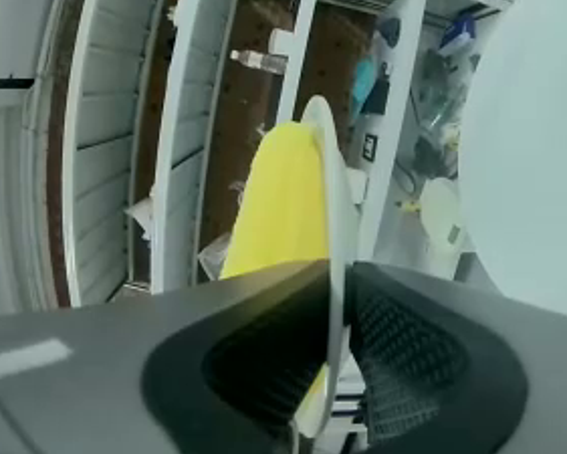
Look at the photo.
Q: Calculate the distance from the spot at pixel (501, 134) to the spot at pixel (394, 31).
A) 24.0 centimetres
B) 12.8 centimetres
C) 84.7 centimetres
D) 45.1 centimetres
A: C
Q: Tell me the distance between the camera and the spot at pixel (394, 31).
A) 155.8 centimetres
B) 57.8 centimetres
C) 35.2 centimetres
D) 94.9 centimetres
A: D
Q: Say which is more distant from the camera: the spot at pixel (444, 91) or the spot at pixel (537, 97).
A) the spot at pixel (444, 91)
B) the spot at pixel (537, 97)
A: A
Q: Say the depth of the spot at pixel (511, 35).
A) 31.9 centimetres
B) 52.8 centimetres
C) 145.2 centimetres
D) 87.6 centimetres
A: A
Q: Tell me if the spot at pixel (543, 51) is farther away than the spot at pixel (501, 134).
A) Yes
B) No
A: B
